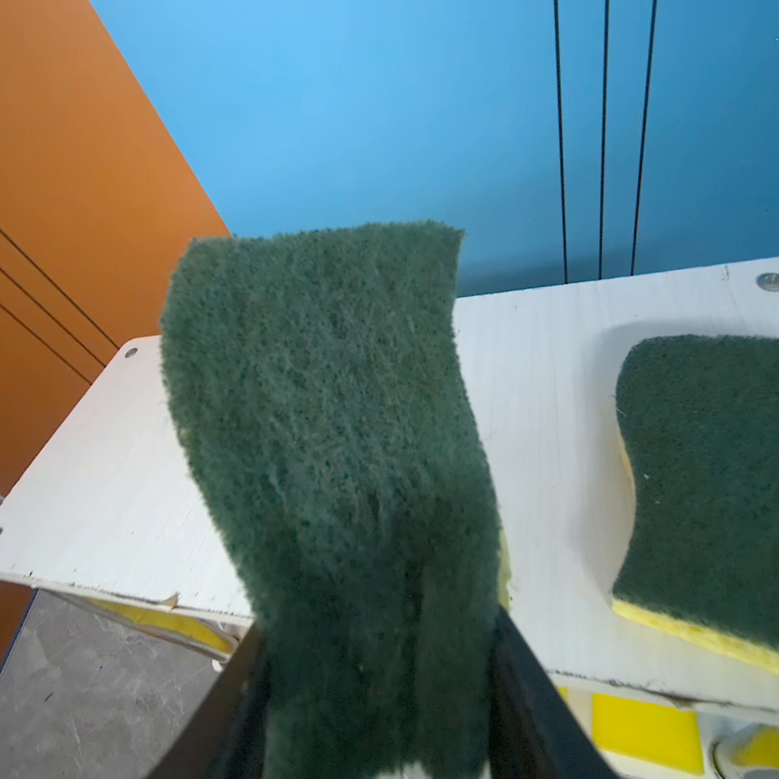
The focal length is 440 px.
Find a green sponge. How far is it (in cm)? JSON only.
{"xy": [762, 569], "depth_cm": 12.9}
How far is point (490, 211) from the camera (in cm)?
43.7
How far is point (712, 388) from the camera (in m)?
0.169
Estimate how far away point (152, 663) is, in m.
0.580
